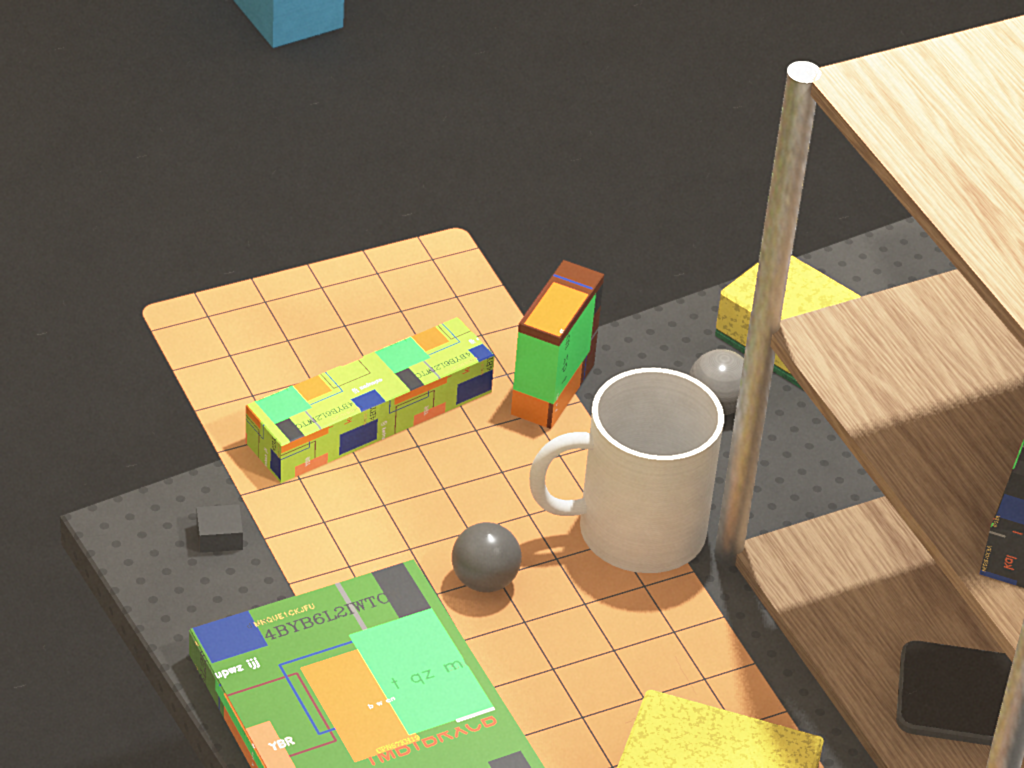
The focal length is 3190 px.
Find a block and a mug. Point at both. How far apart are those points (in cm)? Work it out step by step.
Block: at (219, 528), depth ≈ 195.8 cm
Mug: at (639, 489), depth ≈ 192.5 cm
Gap in the image plane ≈ 25.7 cm
Depth gap = 195.8 - 192.5 = 3.3 cm
Total distance = √(gap in the image plane² + depth gap²) = √(25.7² + 3.3²) = 25.9 cm
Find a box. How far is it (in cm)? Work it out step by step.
Position in the image: (556, 344)
Edge pixels: (547, 427), (565, 261)
Size in pixels = √((565 - 547)² + (427 - 261)²) = 167 px
True size ≈ 10.7 cm
Depth = focal length × true size / size in pixels = 3190 × 10.7 / 167 = 204.4 cm
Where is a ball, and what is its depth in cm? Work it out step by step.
Position in the image: (486, 557)
Edge pixels: (451, 557), (521, 557)
Size in pixels = 521 - 451 = 70 px
True size ≈ 4.2 cm
Depth = focal length × true size / size in pixels = 3190 × 4.2 / 70 = 191.4 cm
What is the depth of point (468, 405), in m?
2.072
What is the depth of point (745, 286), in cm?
211.3
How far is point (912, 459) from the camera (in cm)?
178.2
